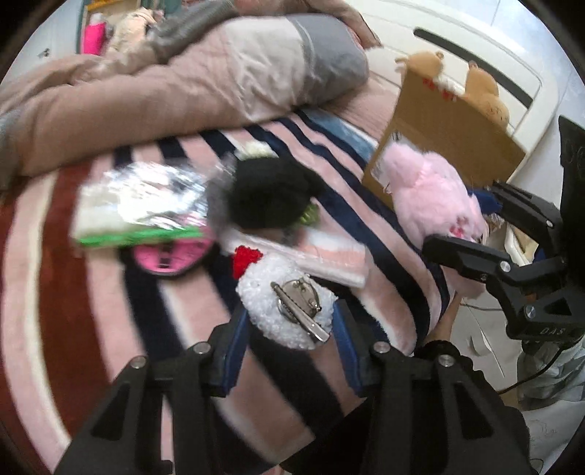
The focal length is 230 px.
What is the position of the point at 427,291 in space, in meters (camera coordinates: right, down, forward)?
(0.154, 0.050, 0.216)

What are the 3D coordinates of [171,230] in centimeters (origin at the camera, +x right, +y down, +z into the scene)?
(-8.6, -1.2, 14.5)

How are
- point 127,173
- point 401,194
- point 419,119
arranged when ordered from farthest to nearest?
point 419,119
point 127,173
point 401,194

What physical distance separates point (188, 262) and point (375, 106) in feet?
1.645

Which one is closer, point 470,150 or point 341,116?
point 470,150

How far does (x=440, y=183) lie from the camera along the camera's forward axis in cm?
10.3

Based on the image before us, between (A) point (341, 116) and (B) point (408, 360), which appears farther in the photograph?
(A) point (341, 116)

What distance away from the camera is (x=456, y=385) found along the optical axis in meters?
0.051

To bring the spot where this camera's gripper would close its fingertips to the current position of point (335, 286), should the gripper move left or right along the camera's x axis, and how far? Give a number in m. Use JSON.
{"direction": "right", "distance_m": 0.039}

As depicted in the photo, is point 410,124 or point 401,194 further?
point 410,124

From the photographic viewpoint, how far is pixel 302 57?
299 mm

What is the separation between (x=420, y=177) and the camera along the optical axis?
107 millimetres

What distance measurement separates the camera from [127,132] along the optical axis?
223mm

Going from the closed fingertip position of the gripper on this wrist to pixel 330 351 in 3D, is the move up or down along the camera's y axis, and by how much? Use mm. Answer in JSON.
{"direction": "down", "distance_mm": 46}

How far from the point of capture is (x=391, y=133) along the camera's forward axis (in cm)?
22.8

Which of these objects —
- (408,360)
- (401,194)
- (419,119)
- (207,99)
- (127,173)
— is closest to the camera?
(408,360)

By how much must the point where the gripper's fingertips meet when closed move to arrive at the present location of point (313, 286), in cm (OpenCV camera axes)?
(1.2, -1.4, -1.1)

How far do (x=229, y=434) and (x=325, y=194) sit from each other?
0.259 m

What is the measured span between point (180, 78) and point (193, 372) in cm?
35.2

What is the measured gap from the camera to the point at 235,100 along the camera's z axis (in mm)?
280

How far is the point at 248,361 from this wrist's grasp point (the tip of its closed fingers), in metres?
0.053

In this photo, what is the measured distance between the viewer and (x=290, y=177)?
0.172 m

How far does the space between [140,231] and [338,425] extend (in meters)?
0.207

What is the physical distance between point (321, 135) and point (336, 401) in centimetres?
39.5

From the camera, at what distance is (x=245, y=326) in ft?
0.323

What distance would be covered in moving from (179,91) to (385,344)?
1.158 ft

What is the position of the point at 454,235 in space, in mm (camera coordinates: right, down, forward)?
(91, -7, 101)
